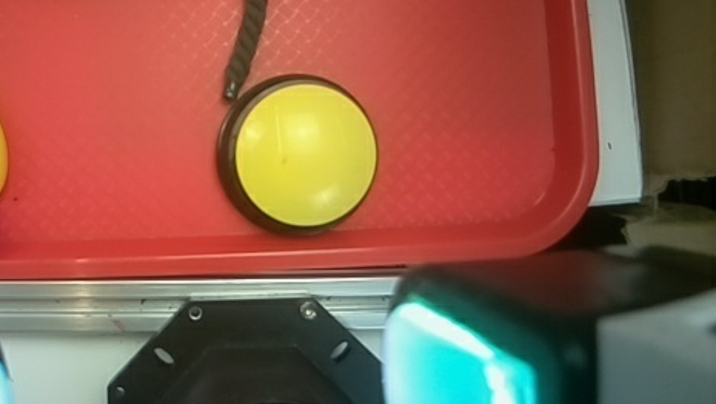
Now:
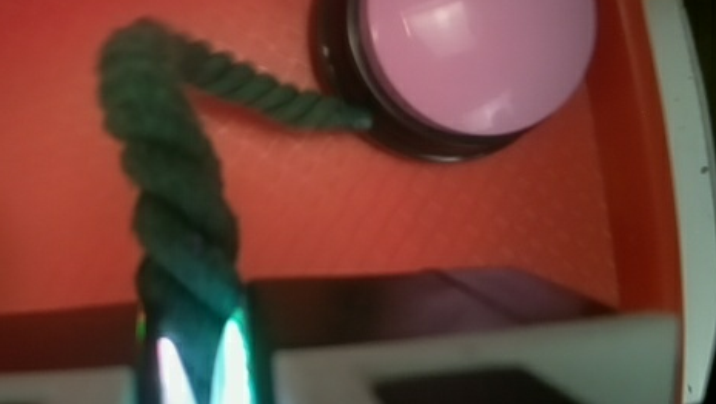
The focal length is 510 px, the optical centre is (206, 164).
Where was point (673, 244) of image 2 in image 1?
[585, 12]
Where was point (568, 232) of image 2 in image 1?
[519, 4]
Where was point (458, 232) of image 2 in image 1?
out of view
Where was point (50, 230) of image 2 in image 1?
out of view
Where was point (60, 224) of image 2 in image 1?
out of view
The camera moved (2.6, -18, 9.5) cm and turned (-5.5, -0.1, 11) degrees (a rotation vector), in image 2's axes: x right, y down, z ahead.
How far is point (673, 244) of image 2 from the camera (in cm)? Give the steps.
Same point in image 1: (585, 12)
Lens distortion: too large to triangulate
Estimated depth ≈ 16.6 cm
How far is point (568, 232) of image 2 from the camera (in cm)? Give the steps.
Same point in image 1: (519, 4)
Lens distortion: too large to triangulate
Estimated depth ≈ 18.2 cm
